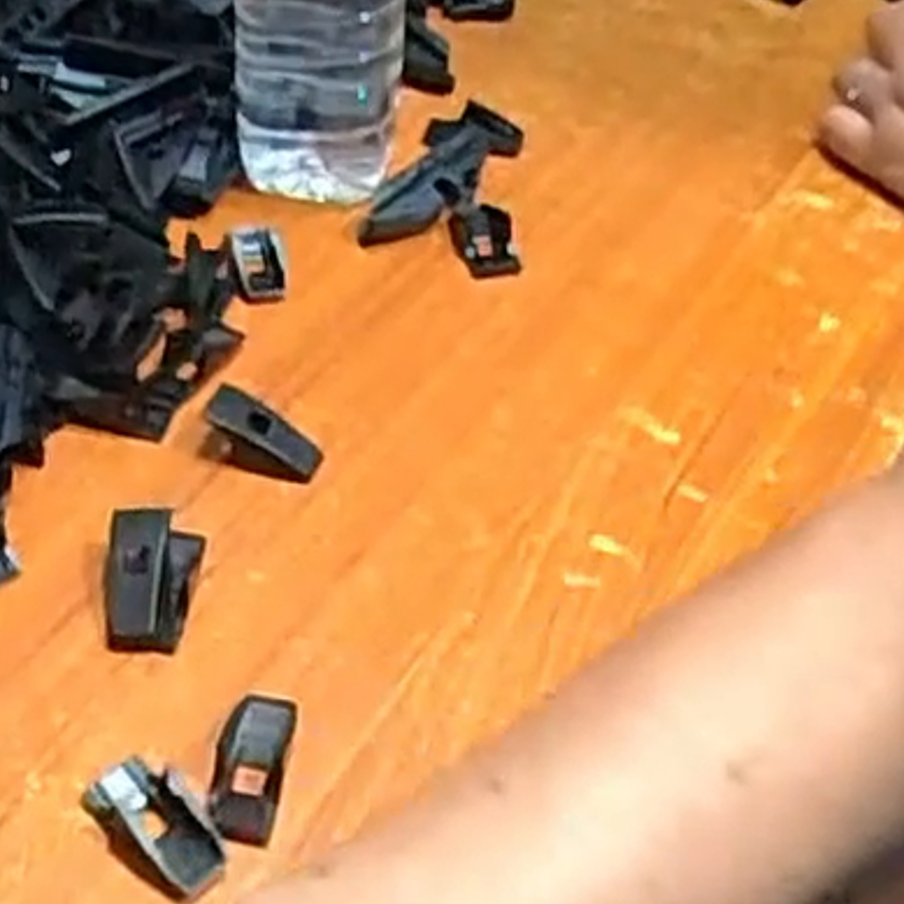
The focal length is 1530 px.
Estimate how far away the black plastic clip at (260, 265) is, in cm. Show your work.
Endpoints: (254, 226), (254, 304)
True span ≈ 3.0 cm
Apparent span = 304 − 226 = 78 px
Distance = focal length × true span / apparent span = 1530 × 3.0 / 78 = 58.8 cm
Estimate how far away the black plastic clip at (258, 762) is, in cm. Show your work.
Endpoints: (263, 694), (232, 842)
True span ≈ 4.0 cm
Apparent span = √((263 − 232)² + (842 − 694)²) = 151 px
Distance = focal length × true span / apparent span = 1530 × 4.0 / 151 = 40.5 cm
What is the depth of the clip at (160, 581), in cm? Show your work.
Endpoints: (153, 508), (153, 652)
True span ≈ 4.3 cm
Apparent span = 652 − 508 = 144 px
Distance = focal length × true span / apparent span = 1530 × 4.3 / 144 = 45.7 cm
